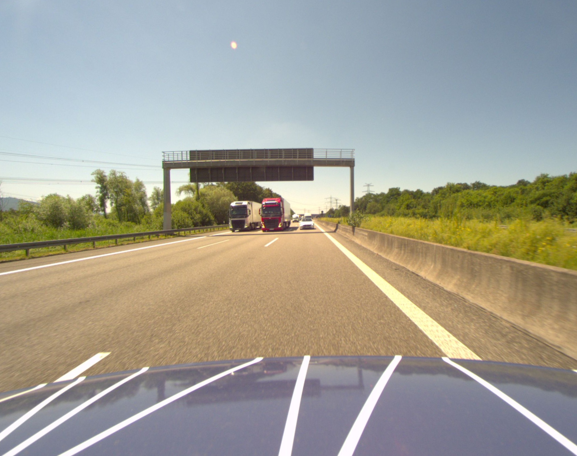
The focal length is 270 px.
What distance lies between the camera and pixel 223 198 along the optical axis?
189ft

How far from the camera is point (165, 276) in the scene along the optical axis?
8493 millimetres

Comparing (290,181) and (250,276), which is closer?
(250,276)

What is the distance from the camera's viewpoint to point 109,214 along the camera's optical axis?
70.9 metres

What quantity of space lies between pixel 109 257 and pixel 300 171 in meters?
19.8

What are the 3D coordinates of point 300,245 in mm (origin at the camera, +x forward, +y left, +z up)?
(15422, -724, -1017)

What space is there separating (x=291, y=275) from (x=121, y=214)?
65285mm

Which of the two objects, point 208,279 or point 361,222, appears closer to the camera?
point 208,279

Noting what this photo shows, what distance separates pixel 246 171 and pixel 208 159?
4302 mm

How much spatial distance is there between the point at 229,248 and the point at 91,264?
245 inches

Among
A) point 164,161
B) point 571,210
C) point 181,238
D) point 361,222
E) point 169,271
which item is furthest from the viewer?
point 571,210

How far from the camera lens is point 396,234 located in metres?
10.1

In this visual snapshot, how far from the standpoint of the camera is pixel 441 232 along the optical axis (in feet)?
24.3

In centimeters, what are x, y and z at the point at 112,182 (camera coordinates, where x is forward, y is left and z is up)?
(6098, 3782, 982)

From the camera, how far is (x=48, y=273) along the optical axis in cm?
1012

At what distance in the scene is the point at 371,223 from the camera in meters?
15.8

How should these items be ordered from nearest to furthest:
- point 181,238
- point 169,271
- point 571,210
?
point 169,271 → point 181,238 → point 571,210

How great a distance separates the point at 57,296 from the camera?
22.2 feet

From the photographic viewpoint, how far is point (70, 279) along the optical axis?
870 cm

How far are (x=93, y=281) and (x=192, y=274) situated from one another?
2.71 meters

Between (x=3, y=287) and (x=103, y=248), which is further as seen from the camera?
(x=103, y=248)

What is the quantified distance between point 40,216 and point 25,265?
94.2 feet

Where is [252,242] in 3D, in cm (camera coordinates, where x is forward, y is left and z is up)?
(1869, 241, -99)
